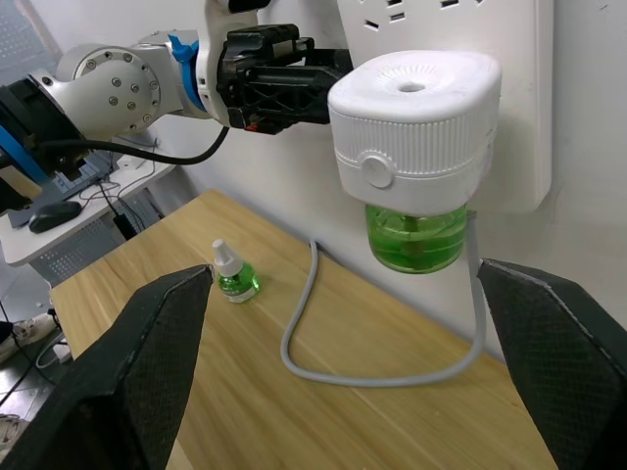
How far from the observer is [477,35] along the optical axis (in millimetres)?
161

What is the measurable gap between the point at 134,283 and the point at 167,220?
0.15m

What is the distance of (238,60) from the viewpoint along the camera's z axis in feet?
0.71

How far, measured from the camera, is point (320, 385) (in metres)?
0.34

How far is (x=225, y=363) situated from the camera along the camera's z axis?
14.76 inches

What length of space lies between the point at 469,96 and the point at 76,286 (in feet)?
1.93

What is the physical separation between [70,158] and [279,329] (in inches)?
9.67

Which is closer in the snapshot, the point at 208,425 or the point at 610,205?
the point at 610,205

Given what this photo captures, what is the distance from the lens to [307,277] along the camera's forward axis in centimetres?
44.7

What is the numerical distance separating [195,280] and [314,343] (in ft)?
0.98

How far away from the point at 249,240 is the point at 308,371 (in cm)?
23.3

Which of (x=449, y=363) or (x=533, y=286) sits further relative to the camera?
(x=449, y=363)

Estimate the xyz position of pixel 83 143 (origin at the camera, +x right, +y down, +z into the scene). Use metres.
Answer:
(-0.141, -0.057, 0.232)

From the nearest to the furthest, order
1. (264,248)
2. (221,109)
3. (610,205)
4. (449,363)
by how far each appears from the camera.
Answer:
(610,205) → (221,109) → (449,363) → (264,248)

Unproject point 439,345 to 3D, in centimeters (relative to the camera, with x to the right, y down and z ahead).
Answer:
(11.2, 9.8, 34.1)

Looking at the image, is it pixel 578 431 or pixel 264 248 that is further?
pixel 264 248

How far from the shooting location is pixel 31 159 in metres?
0.22

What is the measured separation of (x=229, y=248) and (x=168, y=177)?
698mm

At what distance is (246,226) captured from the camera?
0.56 metres

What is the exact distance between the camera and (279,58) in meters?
0.22

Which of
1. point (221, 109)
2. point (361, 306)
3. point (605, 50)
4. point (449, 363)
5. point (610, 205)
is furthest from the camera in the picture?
point (361, 306)

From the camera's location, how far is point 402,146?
0.13 metres

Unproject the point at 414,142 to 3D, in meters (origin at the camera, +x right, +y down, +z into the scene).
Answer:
(0.033, -0.031, 0.125)
